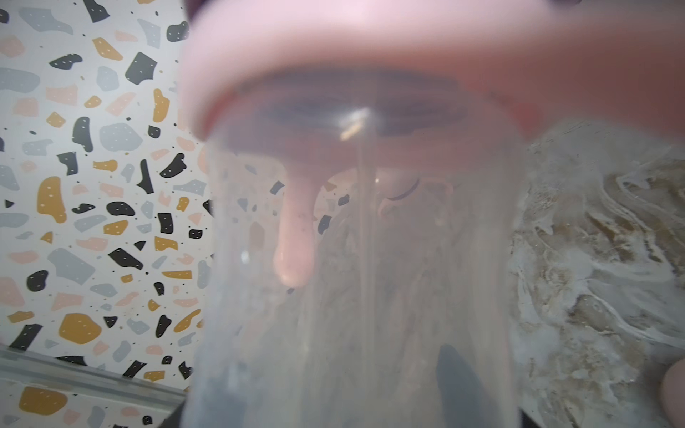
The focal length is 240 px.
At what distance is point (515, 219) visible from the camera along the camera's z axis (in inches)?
13.27

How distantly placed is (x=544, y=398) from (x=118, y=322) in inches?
28.68

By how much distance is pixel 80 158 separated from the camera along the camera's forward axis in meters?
0.428

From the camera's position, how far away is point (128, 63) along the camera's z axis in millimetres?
436

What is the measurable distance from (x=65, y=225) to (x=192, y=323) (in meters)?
0.308

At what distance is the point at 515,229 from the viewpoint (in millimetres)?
331

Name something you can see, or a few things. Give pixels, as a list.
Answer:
- pink two-handled collar [370, 37]

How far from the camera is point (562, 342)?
243mm

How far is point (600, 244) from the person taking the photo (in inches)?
10.43

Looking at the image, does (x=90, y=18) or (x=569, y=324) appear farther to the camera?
(x=90, y=18)

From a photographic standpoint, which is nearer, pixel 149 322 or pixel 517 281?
pixel 517 281

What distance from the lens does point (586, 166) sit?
0.317 metres

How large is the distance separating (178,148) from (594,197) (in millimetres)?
690

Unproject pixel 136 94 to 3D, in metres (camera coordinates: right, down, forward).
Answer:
(-0.380, -0.226, 0.449)

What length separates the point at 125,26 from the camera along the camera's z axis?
0.426m

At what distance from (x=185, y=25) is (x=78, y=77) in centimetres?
20.3

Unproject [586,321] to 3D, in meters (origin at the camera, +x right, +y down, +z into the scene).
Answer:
(0.250, 0.093, 0.240)

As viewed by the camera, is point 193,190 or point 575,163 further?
point 193,190
